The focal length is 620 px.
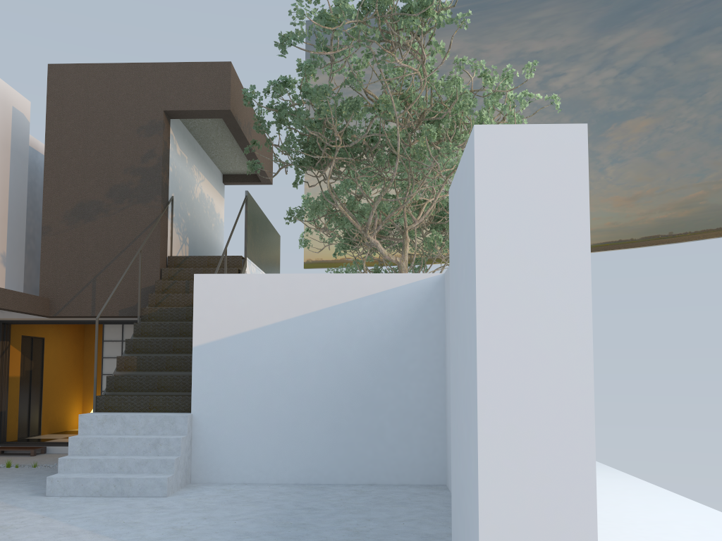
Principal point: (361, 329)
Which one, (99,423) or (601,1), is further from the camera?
(601,1)

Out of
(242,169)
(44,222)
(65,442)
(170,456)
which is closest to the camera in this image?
(170,456)

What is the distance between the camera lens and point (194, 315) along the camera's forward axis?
6741 millimetres

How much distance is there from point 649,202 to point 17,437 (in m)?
16.5

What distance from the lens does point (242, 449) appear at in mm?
6626

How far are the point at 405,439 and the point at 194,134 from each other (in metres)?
6.79

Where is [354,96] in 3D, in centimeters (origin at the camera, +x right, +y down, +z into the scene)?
(-23, -807, 2152)

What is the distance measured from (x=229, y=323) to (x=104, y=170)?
4.01 metres

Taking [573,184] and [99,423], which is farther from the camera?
[99,423]

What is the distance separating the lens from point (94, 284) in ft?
29.5

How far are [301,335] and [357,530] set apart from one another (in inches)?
101

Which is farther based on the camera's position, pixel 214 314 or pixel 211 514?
pixel 214 314

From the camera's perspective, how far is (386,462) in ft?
21.6

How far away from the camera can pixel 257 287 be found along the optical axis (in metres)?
6.74

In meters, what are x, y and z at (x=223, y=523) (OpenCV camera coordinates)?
(-1.07, 1.51, 4.84)

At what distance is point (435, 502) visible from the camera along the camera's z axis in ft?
18.5

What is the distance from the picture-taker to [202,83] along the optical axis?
30.0 feet

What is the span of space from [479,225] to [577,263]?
1.45ft

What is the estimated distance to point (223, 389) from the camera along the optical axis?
668 cm

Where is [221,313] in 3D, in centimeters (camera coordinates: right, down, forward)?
(-151, -17, 673)

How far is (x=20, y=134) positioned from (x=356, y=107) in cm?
605

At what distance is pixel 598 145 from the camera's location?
18.5m

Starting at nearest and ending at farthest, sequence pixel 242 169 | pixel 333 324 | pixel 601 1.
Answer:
1. pixel 333 324
2. pixel 242 169
3. pixel 601 1
